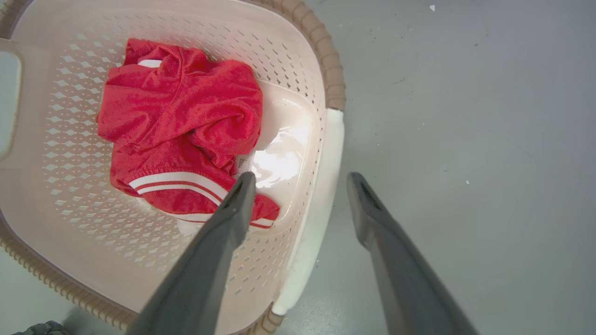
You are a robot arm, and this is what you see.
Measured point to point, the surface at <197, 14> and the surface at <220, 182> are 0.168 m apart.
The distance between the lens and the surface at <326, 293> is 0.276 m.
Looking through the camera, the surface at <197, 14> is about 0.199 m away.
